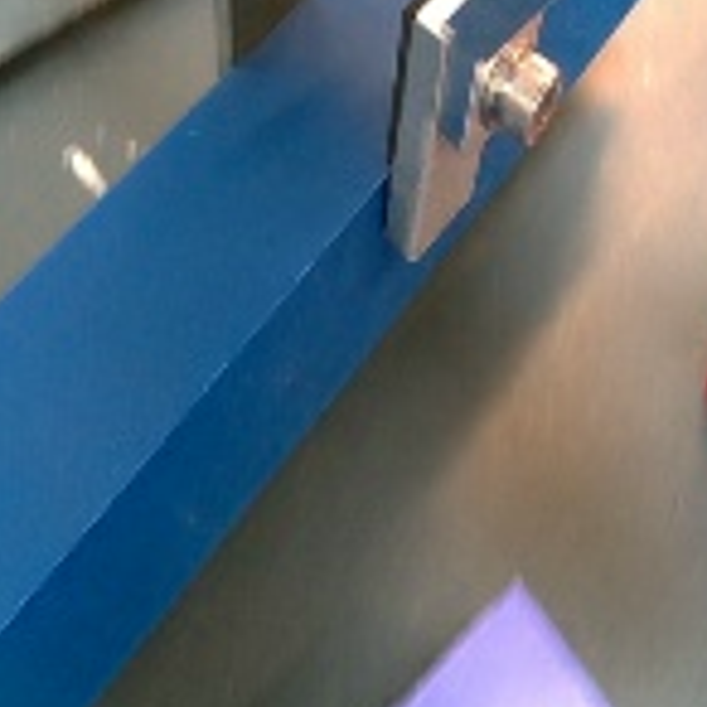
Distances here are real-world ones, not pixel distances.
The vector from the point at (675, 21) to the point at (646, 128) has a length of 3.6 centimetres.
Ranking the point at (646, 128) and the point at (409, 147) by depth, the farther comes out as the point at (646, 128).
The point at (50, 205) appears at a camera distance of 19.8 centimetres.
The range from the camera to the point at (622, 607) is 15.6 centimetres.
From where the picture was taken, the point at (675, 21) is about 22.6 centimetres away.
